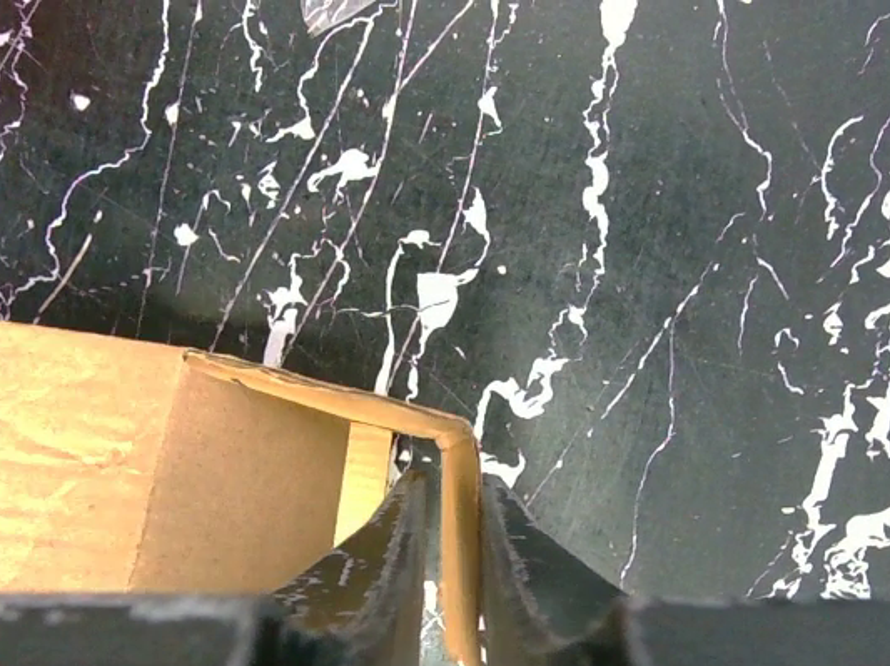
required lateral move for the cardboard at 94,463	left
